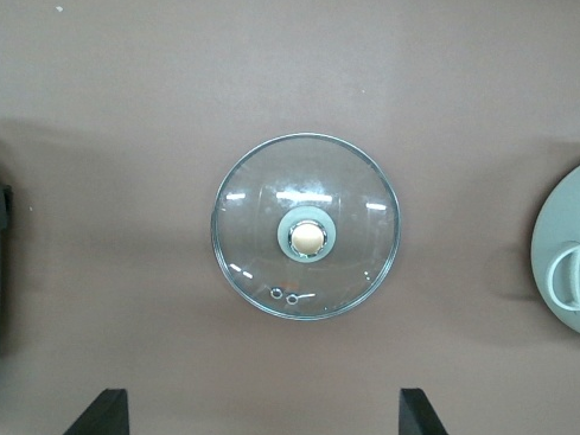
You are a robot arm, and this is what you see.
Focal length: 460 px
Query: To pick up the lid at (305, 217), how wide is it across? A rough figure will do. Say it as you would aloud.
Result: twenty-four centimetres
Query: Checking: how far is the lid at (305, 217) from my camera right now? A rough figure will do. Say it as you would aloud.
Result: fifty-five centimetres
